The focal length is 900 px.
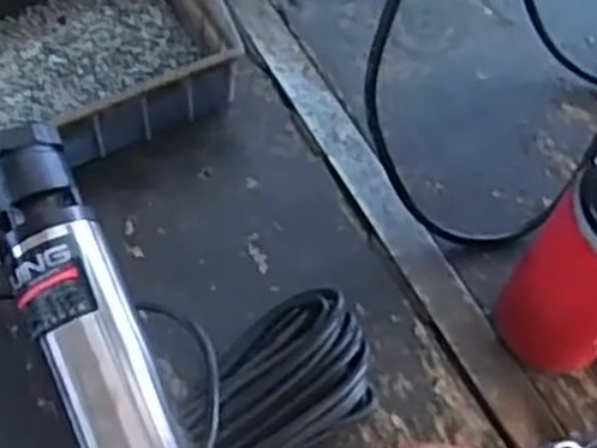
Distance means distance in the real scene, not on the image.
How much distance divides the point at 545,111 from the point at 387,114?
0.131m

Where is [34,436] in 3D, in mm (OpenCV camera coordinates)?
(-175, 140, 599)

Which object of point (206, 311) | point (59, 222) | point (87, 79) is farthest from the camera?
point (87, 79)

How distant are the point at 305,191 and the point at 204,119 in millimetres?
102

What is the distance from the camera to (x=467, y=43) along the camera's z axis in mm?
778

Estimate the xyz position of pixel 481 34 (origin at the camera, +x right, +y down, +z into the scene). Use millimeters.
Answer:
(159, -165, 785)

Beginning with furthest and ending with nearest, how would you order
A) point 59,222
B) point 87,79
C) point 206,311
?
point 87,79
point 206,311
point 59,222

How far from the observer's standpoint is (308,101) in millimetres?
726

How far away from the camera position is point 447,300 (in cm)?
65.4

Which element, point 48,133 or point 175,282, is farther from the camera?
point 175,282

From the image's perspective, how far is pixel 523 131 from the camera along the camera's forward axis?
736 mm

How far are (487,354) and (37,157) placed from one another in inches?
13.10

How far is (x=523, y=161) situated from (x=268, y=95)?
0.210 metres

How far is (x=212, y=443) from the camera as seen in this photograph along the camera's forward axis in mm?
550

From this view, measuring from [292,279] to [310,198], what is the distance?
0.069 meters

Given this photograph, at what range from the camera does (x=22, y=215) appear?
535mm

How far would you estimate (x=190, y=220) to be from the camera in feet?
2.212

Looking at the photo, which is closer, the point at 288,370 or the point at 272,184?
the point at 288,370

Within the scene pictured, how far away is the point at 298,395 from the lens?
22.87 inches

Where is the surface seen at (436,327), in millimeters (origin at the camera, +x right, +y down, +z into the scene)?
(97, 72, 644)

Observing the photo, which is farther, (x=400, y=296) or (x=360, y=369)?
(x=400, y=296)

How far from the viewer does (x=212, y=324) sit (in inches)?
24.93

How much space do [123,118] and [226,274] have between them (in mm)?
139
